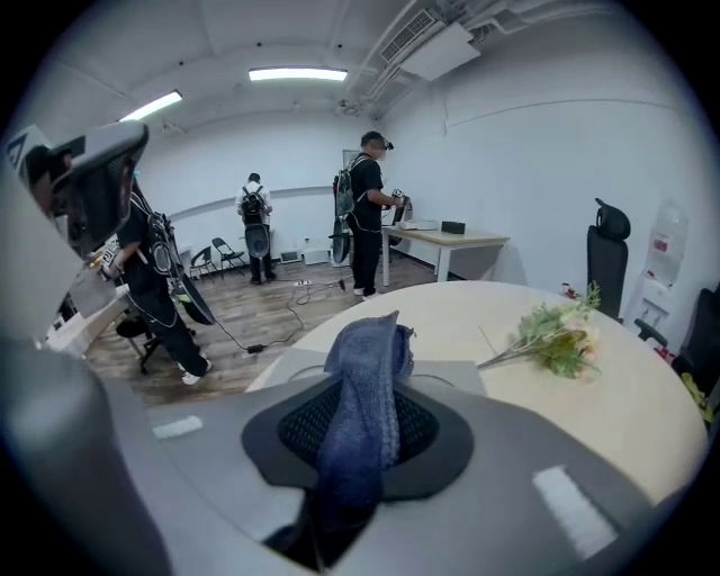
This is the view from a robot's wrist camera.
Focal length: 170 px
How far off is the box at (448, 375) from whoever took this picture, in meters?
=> 0.166 m
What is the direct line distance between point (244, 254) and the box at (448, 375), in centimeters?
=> 412.7 cm
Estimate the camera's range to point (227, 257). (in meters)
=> 2.767 m
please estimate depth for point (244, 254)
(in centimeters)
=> 326.6 cm
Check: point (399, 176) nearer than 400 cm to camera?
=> yes
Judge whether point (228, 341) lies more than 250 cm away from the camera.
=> no
